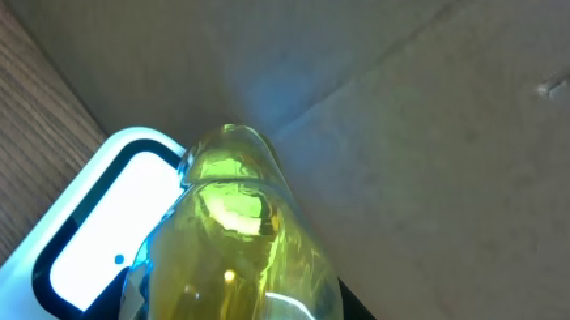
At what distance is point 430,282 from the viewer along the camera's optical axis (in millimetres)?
221

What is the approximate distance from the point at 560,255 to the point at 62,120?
272mm

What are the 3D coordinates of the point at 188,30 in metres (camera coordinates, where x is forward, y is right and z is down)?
(0.224, -0.053, -0.071)

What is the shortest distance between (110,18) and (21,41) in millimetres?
70

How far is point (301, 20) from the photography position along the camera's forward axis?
19.4 centimetres

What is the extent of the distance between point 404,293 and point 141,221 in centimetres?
14.0

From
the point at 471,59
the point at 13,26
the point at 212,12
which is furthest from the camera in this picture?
the point at 13,26

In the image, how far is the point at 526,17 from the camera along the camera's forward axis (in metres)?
0.156

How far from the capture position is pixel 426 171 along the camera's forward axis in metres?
0.197

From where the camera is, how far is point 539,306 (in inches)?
7.91

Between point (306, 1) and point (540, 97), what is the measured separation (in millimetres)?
100

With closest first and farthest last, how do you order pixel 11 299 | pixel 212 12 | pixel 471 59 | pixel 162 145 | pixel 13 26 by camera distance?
pixel 11 299, pixel 471 59, pixel 162 145, pixel 212 12, pixel 13 26

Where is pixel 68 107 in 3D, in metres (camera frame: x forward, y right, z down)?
(0.264, -0.143, -0.034)

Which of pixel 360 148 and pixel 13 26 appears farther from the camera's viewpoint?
pixel 13 26

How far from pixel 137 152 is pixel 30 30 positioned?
0.162 meters

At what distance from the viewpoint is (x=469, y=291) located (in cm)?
21.3

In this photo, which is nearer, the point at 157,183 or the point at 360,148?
the point at 157,183

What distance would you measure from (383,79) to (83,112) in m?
0.195

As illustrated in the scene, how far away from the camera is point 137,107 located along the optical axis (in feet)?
0.867

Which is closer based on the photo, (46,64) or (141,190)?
(141,190)

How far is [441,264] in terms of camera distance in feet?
0.704

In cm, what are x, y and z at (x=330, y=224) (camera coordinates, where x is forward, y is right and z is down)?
(23.5, 2.3, 3.4)

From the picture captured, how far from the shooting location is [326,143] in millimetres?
215
